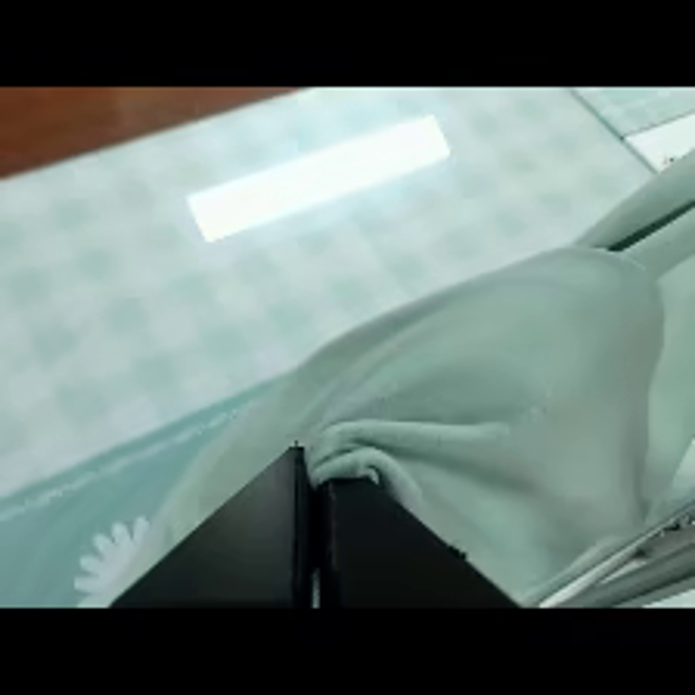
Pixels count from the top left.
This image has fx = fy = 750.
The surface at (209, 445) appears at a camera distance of 713 mm.
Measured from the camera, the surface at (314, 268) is 832 mm away.
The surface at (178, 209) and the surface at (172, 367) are 205 mm apart.
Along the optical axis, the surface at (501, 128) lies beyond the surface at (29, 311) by 222 mm.
